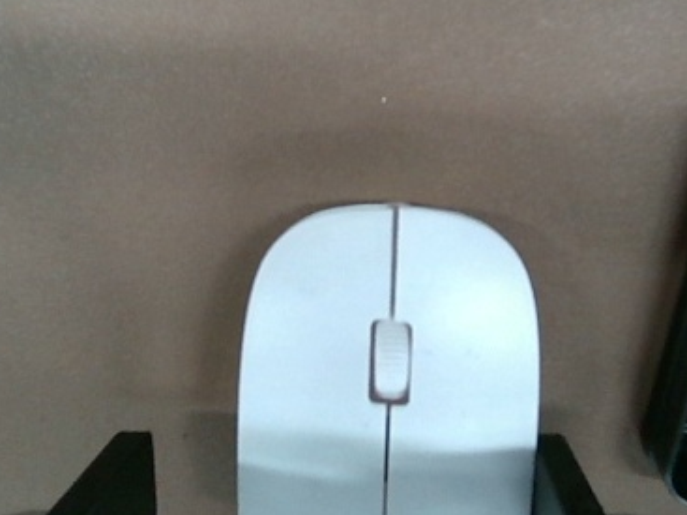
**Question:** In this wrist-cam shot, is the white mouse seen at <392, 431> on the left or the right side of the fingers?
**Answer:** Right

